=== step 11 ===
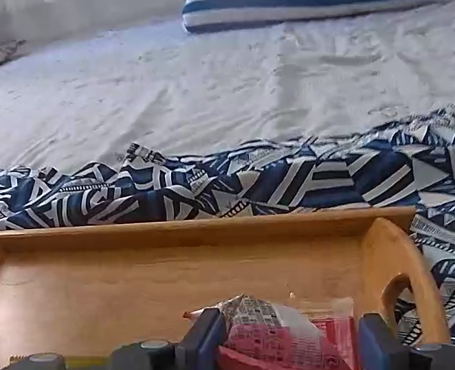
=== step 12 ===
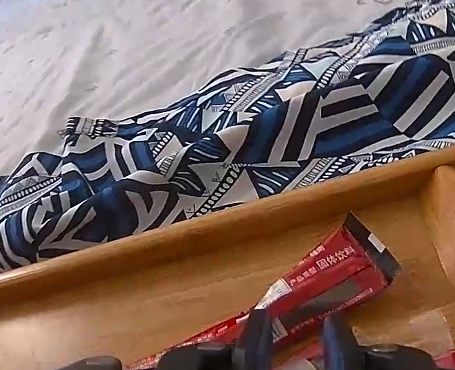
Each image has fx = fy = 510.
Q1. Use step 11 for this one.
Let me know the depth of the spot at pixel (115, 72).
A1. Its depth is about 100.0 centimeters.

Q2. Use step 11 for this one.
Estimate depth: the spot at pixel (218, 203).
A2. Roughly 44.2 centimeters.

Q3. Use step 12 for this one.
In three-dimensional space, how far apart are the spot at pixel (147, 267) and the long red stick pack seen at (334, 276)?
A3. Straight line: 10.8 centimeters.

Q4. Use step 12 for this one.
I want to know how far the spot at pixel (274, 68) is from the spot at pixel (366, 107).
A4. It's about 10.4 centimeters.

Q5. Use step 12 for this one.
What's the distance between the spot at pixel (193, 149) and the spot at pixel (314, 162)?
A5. About 7.4 centimeters.

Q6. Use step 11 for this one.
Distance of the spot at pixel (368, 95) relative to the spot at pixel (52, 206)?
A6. It comes to 42.4 centimeters.

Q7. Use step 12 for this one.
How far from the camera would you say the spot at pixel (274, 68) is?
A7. It's roughly 39.0 centimeters from the lens.

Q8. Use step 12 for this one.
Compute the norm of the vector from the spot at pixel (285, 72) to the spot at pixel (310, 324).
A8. 21.9 centimeters or so.

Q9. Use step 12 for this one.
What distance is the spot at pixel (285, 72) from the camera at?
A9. Roughly 37.3 centimeters.

